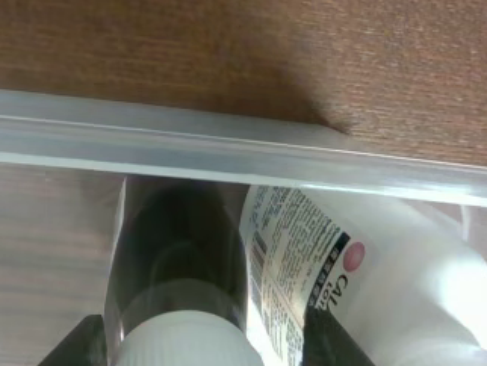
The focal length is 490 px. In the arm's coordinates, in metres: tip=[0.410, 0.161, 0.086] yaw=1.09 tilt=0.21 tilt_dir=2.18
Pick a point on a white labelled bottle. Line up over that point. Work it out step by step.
White labelled bottle: at (395, 288)
Going straight down, the gripper lands at: (185, 341)
Error right in the image ≈ 0.041 m
Error up in the image ≈ 0.011 m
Image right, in the arm's axes = (cos(yaw), sin(yaw)) = (cos(1.09), sin(1.09)) = (0.462, 0.887)
Image up, in the arm's axes = (-sin(yaw), cos(yaw)) = (-0.887, 0.462)
Move = error right × image right + error up × image up = 0.041 × (0.462, 0.887) + 0.011 × (-0.887, 0.462) = (0.009, 0.041) m
Goal = tip + move = (0.410, 0.161) + (0.009, 0.041) = (0.419, 0.202) m
Length of the move = √(0.009² + 0.041²) = 0.042 m
Lined up before the move (within 0.02 m)? 0.042 ≥ 0.02, so no
